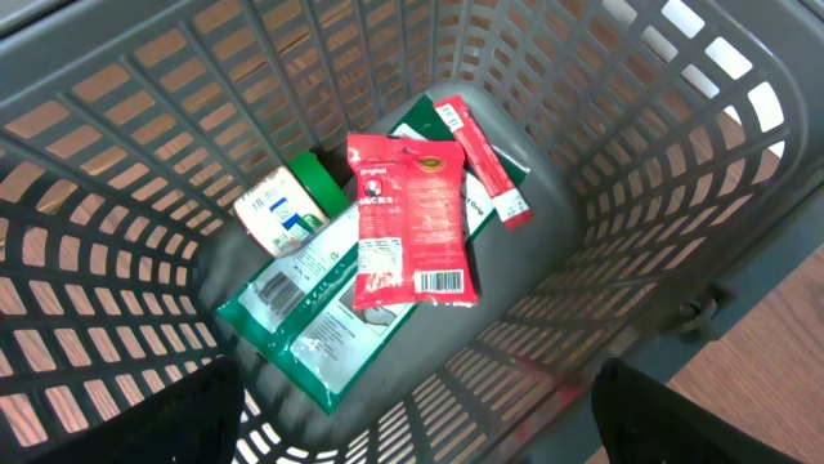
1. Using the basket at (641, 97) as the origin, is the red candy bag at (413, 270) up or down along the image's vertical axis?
down
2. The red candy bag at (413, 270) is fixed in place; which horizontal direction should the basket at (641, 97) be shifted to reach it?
left
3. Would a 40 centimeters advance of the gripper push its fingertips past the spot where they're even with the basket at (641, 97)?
yes
